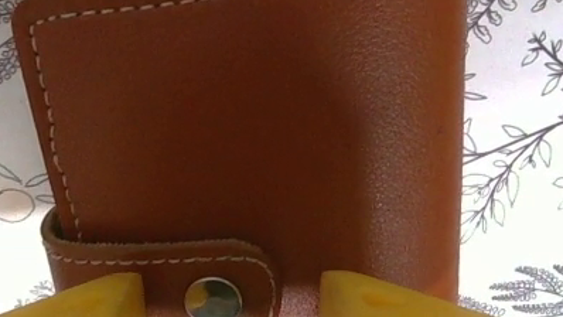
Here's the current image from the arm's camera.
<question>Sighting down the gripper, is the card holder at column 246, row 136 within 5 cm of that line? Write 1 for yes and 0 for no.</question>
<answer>1</answer>
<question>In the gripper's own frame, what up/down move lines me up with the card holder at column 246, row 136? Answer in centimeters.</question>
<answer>The gripper should go 2.8 cm up.</answer>
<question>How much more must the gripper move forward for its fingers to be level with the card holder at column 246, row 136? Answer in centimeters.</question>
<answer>Around 0.6 cm forward.</answer>
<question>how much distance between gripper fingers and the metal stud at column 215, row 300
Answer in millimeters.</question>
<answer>Around 5 mm to the metal stud at column 215, row 300.</answer>
